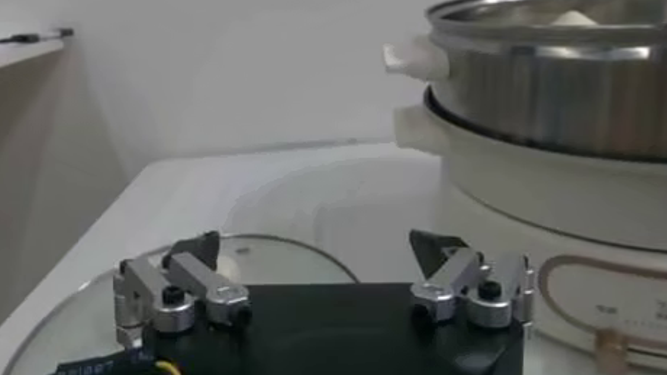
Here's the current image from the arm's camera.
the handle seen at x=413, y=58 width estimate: 5 centimetres
